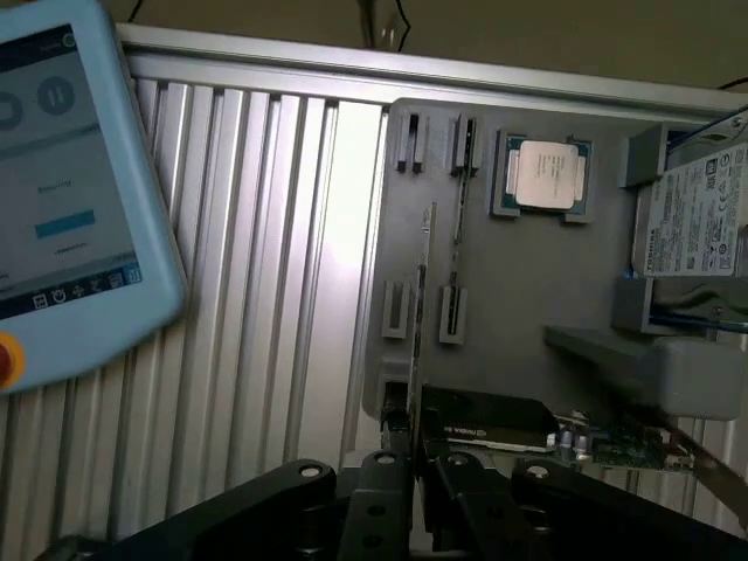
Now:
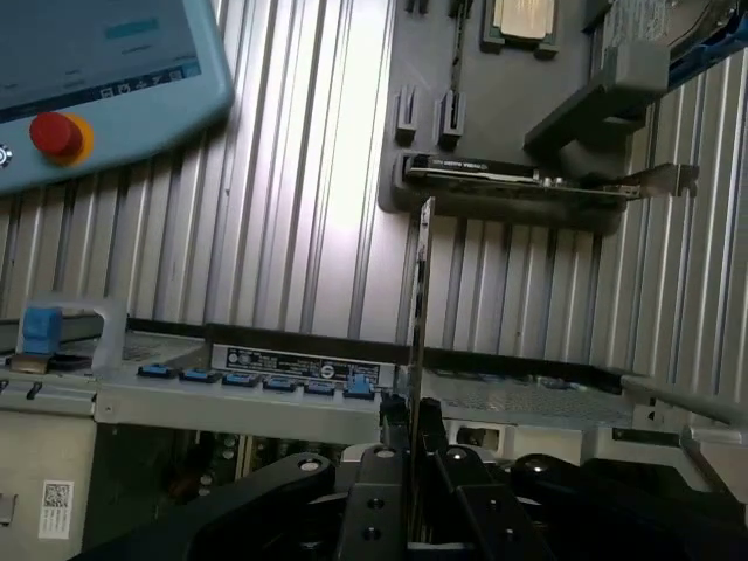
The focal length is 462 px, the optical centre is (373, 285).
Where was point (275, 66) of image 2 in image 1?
[239, 241]
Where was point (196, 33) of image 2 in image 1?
[137, 230]
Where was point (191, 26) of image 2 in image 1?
[130, 222]
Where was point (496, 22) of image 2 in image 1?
[509, 189]
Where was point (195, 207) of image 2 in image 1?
[152, 409]
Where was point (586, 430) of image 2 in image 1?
out of view
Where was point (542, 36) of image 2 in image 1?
[570, 206]
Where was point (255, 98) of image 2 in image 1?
[217, 282]
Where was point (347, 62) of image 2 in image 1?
[326, 234]
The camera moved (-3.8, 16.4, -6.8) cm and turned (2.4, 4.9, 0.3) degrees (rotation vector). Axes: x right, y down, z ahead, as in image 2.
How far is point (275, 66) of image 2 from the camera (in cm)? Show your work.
In image 1: (239, 241)
Lens distortion: small
Corrected for the turn = (239, 241) rotated by (-2.4, -4.9, -0.3) degrees = (195, 260)
Disparity in y = 260 - 66 = 194 px
Pixels from centre = 260 - 285 = -25 px
Depth = (focal length * move down - pixels from centre * move ahead) / disparity = (462 * 16.4 - (-25) * (-6.8)) / 194 = (7576.8 - 170) / 194 = 7406.8 / 194 = 38.2 cm
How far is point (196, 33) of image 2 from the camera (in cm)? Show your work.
In image 1: (137, 230)
Lens distortion: small
Corrected for the turn = (137, 230) rotated by (-2.4, -4.9, -0.3) degrees = (86, 249)
Disparity in y = 249 - 33 = 216 px
Pixels from centre = 249 - 285 = -36 px
Depth = (focal length * move down - pixels from centre * move ahead) / disparity = (462 * 16.4 - (-36) * (-6.8)) / 216 = (7576.8 - 244.8) / 216 = 7332 / 216 = 33.9 cm
